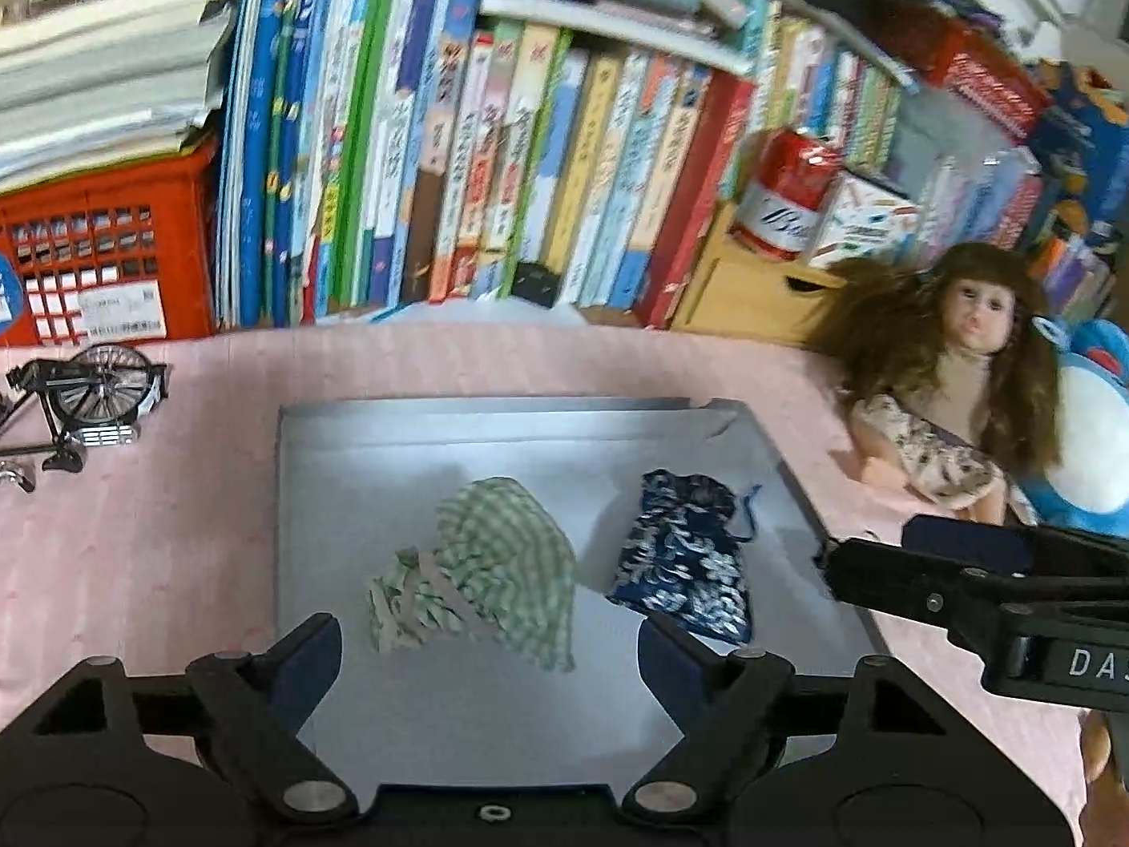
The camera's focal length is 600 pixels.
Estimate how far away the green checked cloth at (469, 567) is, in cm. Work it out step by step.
Physical size ≈ 7.3 cm
Edge pixels: (395, 559), (576, 579)
Apparent size = √((576 - 395)² + (579 - 559)²) = 182 px
Distance = focal length × physical size / apparent size = 600 × 7.3 / 182 = 24.1 cm
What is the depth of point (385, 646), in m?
0.248
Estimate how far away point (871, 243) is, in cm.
45.2
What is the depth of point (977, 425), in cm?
38.9
